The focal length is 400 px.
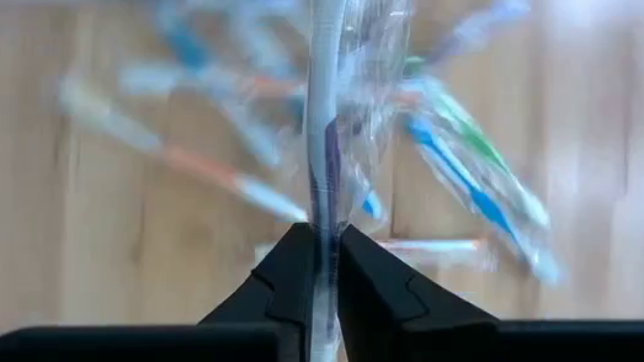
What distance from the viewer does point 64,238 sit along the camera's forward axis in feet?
0.768

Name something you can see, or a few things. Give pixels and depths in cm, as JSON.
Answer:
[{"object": "wrapped toothbrush", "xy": [324, 105], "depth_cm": 9.3}]

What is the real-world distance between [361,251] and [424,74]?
0.813 feet

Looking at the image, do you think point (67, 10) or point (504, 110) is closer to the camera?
point (67, 10)

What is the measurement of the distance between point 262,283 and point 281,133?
0.681ft

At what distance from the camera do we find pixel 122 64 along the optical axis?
0.239m

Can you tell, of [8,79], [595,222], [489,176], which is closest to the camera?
[8,79]

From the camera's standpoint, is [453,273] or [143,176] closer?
[143,176]

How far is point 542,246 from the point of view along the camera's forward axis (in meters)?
0.343

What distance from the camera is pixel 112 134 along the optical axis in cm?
24.0

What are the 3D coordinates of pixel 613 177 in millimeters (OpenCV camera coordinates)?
(257, -3, 371)

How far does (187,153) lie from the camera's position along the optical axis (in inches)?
10.02

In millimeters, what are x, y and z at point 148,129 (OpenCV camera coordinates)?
(-110, -32, 246)

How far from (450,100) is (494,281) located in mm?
151

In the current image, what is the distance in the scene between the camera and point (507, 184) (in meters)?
0.323

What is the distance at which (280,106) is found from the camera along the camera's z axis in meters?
0.267

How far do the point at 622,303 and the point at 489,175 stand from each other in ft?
0.627

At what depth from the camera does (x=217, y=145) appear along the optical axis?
260 mm
